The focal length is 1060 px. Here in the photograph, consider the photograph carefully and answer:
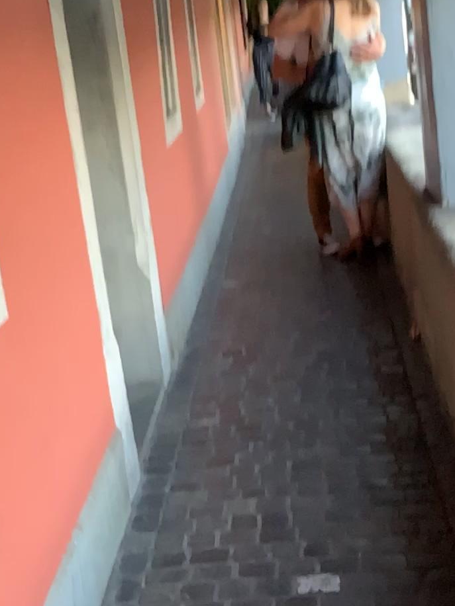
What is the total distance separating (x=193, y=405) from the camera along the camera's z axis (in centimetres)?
396

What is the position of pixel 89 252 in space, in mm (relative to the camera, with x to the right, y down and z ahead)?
(-398, -146, 3078)

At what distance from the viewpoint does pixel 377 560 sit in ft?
8.89

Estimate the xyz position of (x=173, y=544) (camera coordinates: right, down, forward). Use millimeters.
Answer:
(-146, 666, 2908)

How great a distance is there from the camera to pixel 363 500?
3046 millimetres

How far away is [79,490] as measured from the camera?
8.72 ft

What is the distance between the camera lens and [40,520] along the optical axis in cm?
233

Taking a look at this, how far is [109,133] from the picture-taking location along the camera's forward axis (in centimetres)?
389

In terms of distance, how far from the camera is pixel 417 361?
411 centimetres

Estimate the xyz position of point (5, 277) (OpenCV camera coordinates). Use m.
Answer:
(-0.48, -0.06, 2.31)

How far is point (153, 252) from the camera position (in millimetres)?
4486

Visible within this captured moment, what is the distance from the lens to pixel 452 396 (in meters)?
3.29
